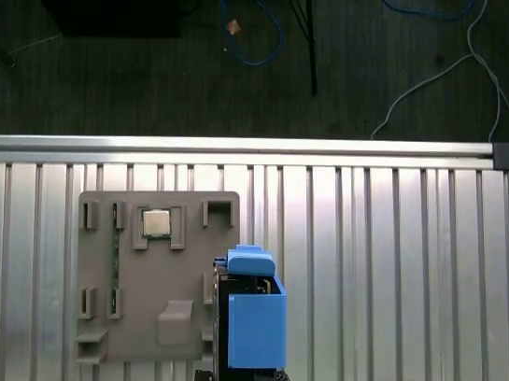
**Question:** I need the width of the chip at (156,223).
**Answer:** I'd estimate 3.3 centimetres.

